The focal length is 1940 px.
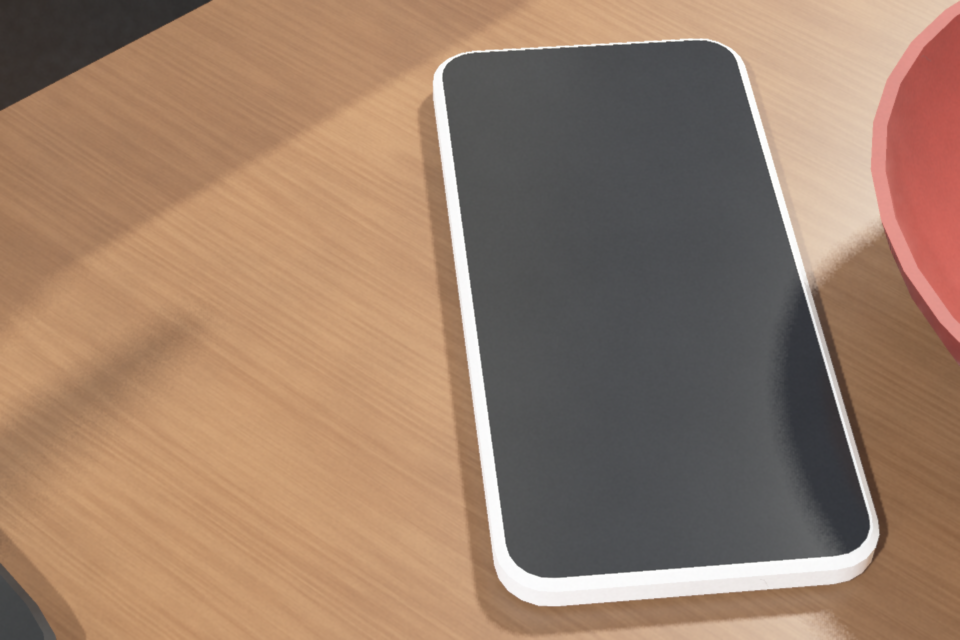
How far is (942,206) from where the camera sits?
0.427 metres

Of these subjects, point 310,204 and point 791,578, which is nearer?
point 791,578

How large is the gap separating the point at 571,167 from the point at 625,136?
0.017 metres

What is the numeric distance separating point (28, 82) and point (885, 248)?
0.643ft

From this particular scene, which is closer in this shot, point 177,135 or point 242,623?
point 242,623

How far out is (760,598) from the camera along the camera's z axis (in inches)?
14.95

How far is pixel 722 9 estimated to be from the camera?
0.499 meters

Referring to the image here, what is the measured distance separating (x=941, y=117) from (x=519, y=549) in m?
0.143

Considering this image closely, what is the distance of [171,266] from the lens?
43.6cm

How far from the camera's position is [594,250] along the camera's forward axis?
0.430 meters

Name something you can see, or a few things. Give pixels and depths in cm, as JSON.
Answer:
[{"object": "phone", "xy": [641, 330], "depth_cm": 41.5}]

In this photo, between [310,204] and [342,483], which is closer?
[342,483]

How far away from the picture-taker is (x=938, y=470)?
0.401 m

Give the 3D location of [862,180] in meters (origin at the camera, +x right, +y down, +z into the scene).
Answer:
(0.090, -0.033, 0.458)

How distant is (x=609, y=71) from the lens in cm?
47.0

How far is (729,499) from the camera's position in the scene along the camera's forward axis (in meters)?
0.385

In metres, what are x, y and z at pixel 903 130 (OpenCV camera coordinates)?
(0.091, -0.041, 0.419)
